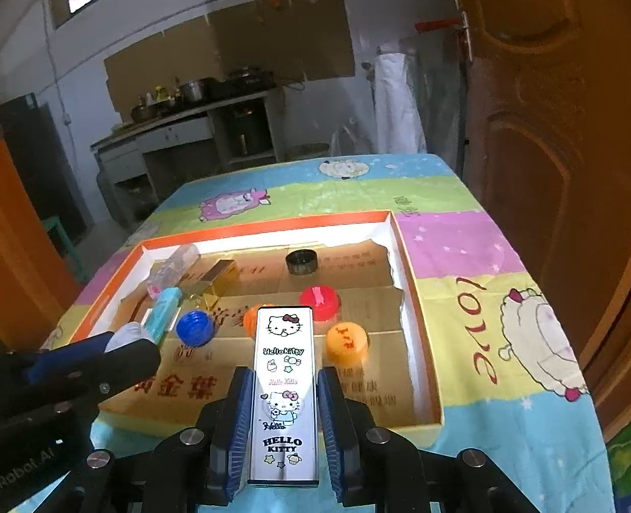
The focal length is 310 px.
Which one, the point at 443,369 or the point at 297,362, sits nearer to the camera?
the point at 297,362

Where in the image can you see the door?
[599, 149]

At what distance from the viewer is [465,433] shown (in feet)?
0.505

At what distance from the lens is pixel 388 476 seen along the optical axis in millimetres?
59

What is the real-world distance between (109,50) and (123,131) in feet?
2.953

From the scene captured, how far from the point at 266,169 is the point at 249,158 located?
1.244 metres

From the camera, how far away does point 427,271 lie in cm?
28.6

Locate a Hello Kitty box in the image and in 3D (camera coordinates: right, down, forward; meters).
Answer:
(283, 393), at (-0.011, 0.051, 0.110)

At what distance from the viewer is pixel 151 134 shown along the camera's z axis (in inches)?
62.29

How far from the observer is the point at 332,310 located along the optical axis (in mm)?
241

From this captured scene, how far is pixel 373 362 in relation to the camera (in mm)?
206

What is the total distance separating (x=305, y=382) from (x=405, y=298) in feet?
0.502

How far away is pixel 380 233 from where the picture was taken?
325 mm

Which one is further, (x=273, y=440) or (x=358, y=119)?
(x=358, y=119)

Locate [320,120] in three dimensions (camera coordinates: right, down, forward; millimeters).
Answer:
(48, -941, 2031)

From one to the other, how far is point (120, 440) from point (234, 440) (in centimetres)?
17.4

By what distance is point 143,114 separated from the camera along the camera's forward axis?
1594 millimetres

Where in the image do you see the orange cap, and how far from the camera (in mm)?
(347, 343), 208 mm

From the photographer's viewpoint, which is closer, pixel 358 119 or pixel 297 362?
pixel 297 362

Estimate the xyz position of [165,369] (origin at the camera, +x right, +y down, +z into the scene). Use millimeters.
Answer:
(-121, 89, 221)
